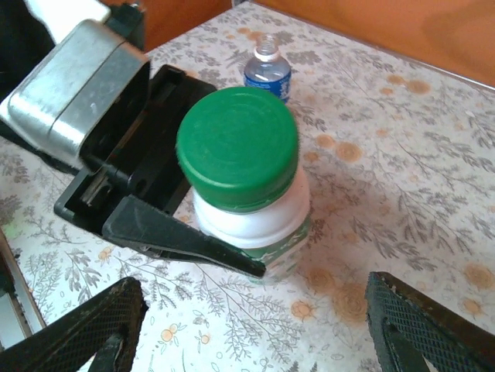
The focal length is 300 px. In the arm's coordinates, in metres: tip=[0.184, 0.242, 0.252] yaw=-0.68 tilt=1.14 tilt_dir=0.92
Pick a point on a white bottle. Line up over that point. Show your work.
White bottle: pixel (259, 221)
Where the gripper would land: below the image
Gap right in the image ≈ 0.002 m
Gap up in the image ≈ 0.026 m
Image right, in the arm's axes = (cos(yaw), sin(yaw)) = (cos(-0.68), sin(-0.68)) = (0.778, -0.629)
Image up, in the arm's axes = (-sin(yaw), cos(yaw)) = (0.629, 0.778)
Move = gap right × image right + gap up × image up = 0.002 × (0.778, -0.629) + 0.026 × (0.629, 0.778) = (0.018, 0.019) m
Goal = tip + move = (0.184, 0.242) + (0.018, 0.019) = (0.202, 0.261) m
Length of the move = √(0.018² + 0.019²) = 0.026 m
Lined up before moving (within 0.02 m)? 0.026 ≥ 0.02, so no
